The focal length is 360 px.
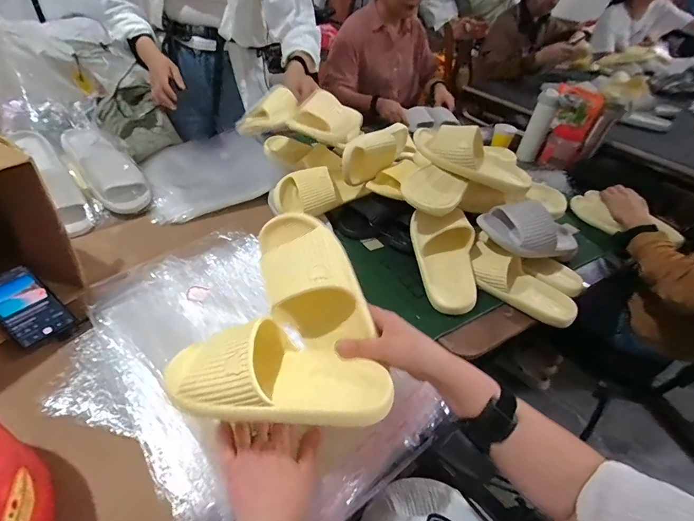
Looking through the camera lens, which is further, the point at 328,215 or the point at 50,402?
the point at 328,215

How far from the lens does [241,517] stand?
371 mm

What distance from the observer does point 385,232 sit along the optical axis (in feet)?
2.605

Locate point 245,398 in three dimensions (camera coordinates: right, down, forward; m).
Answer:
(-0.104, 0.141, 0.369)

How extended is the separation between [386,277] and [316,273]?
30.5 cm

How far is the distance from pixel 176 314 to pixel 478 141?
640 mm

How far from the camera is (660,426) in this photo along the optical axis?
1.278 metres

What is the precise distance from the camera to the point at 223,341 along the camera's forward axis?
0.417 m

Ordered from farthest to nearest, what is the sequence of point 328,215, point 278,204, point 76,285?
point 328,215 → point 278,204 → point 76,285

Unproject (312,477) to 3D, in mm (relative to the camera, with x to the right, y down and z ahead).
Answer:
(-39, 250, 413)

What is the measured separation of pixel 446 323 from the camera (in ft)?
2.120

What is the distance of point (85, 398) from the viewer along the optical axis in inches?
18.67

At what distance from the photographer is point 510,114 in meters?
1.664

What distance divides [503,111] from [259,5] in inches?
45.68

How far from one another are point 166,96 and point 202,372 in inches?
32.54

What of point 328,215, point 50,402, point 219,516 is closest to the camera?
point 219,516

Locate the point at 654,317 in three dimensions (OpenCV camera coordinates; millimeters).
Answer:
(768, 142, 900)

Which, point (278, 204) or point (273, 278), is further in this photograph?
point (278, 204)

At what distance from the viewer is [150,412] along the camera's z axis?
457mm

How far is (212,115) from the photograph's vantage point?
3.885 feet

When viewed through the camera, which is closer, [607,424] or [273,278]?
[273,278]

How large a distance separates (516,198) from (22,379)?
0.884 metres

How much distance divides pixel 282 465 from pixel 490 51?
2427 mm
